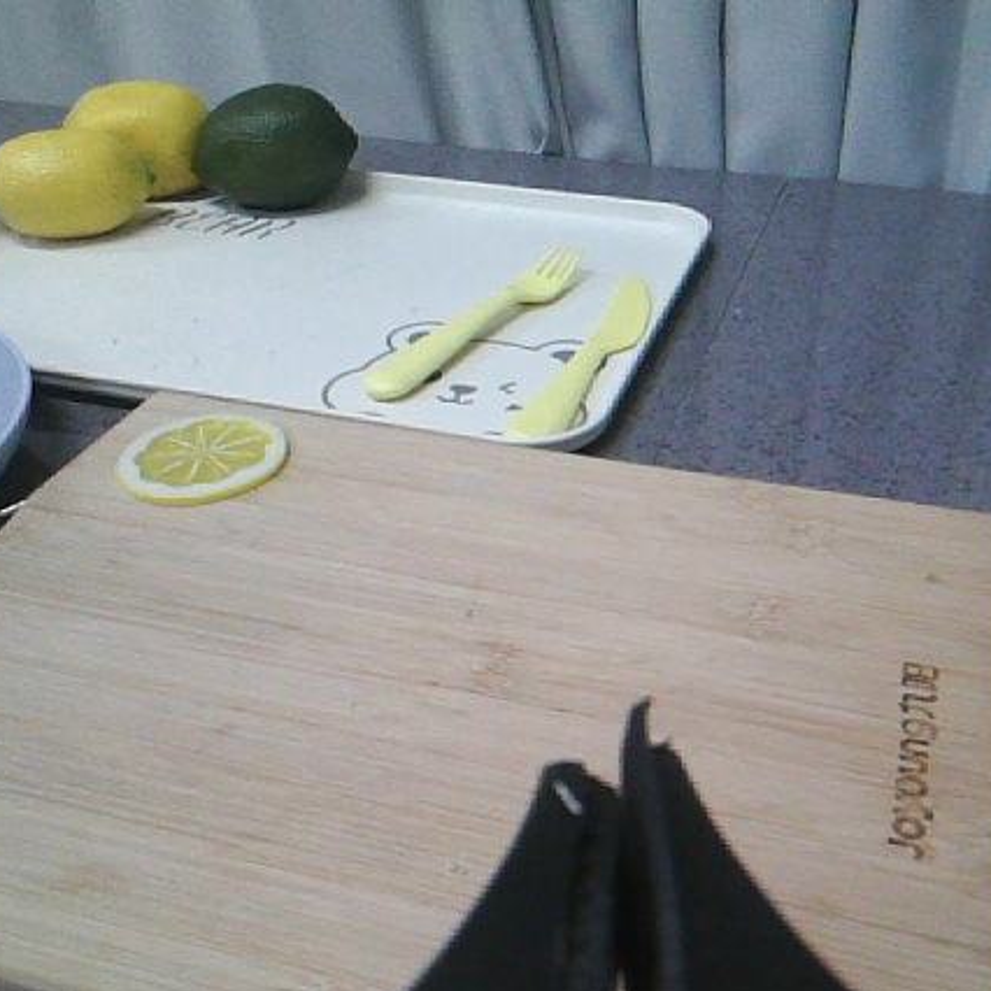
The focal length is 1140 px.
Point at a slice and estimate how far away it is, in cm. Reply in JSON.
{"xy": [205, 459], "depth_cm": 41.2}
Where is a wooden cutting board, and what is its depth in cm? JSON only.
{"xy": [198, 766], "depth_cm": 29.9}
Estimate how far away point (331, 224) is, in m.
0.640
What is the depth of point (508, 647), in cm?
33.5
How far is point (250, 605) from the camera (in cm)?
35.2
